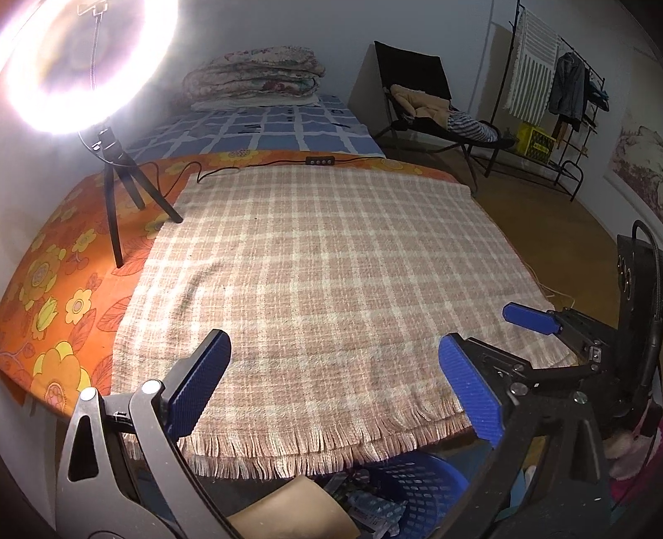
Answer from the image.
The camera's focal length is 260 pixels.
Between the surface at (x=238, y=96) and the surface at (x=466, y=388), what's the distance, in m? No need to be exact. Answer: 1.41 meters.
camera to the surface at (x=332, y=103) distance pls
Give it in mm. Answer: 1247 millimeters.
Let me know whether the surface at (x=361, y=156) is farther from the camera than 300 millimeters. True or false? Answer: True.
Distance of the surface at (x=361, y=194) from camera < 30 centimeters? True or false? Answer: False.
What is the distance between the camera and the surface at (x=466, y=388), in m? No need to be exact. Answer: 0.08 meters.
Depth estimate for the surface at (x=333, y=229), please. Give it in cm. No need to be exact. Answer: 39 centimeters.
